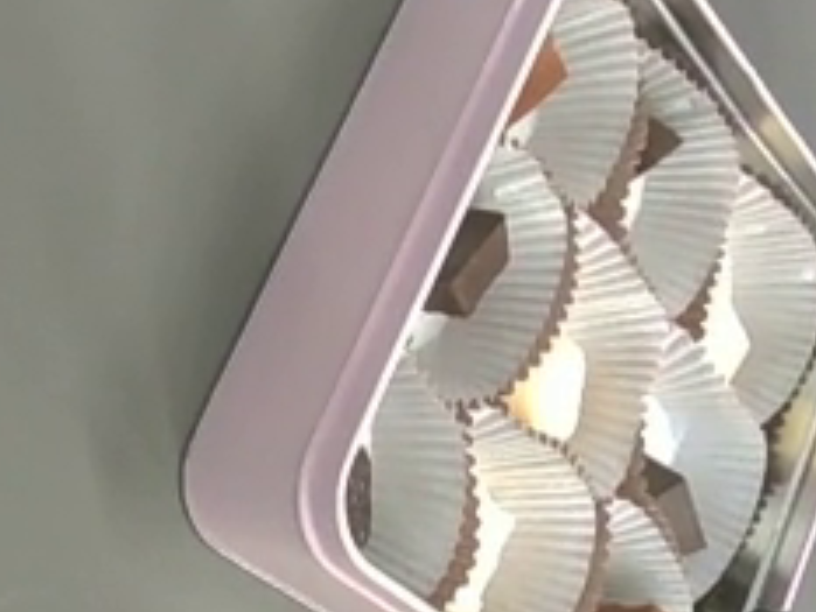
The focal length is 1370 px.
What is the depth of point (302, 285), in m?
0.33
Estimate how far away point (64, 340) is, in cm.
30.5
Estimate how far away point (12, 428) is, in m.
0.30
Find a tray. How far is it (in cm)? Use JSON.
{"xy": [320, 347], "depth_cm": 31.1}
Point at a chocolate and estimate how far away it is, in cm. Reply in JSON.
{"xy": [474, 278], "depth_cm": 34.9}
